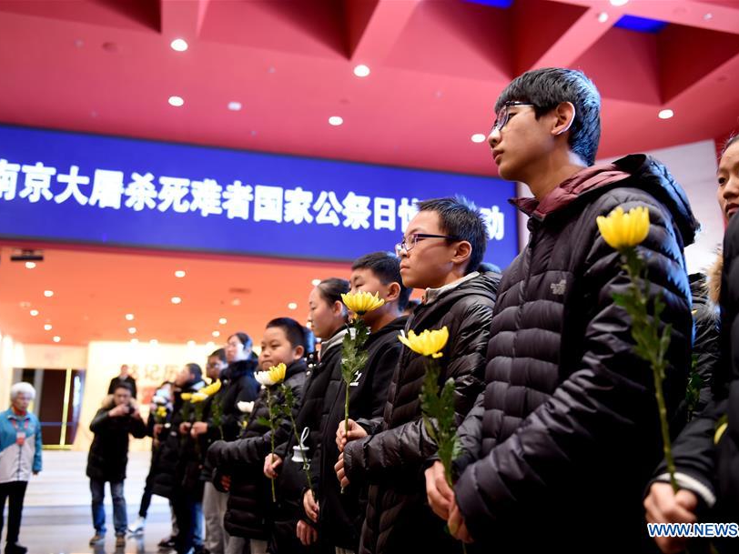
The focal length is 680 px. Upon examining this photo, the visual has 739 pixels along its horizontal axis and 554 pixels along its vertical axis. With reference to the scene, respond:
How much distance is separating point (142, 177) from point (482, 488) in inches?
210

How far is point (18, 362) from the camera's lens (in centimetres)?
1952

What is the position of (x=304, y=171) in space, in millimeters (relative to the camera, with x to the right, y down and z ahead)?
(-614, -998, 6391)

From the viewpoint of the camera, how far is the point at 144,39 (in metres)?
4.91

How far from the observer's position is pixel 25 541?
20.6 feet

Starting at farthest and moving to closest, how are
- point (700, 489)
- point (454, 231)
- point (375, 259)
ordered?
point (375, 259) > point (454, 231) > point (700, 489)

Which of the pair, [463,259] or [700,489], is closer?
[700,489]

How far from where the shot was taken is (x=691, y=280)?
7.20ft

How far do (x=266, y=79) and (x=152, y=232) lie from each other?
5.49ft

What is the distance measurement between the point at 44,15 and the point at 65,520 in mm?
5551

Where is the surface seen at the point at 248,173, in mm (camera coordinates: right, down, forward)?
(-1114, -959, 6259)

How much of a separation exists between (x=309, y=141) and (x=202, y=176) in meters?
1.05

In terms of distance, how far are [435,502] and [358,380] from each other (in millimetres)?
1189

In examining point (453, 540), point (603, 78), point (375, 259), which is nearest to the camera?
point (453, 540)

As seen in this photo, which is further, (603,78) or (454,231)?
(603,78)

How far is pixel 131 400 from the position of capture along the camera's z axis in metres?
6.93

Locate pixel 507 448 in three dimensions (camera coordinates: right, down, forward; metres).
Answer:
(0.26, 0.32, 1.24)

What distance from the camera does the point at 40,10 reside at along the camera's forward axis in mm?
4646

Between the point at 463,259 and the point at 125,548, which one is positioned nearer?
the point at 463,259

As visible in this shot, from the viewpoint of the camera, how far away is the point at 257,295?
392 inches

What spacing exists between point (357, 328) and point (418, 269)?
12.1 inches

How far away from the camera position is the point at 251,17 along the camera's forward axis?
4.98 metres

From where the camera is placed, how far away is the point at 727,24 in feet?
15.1
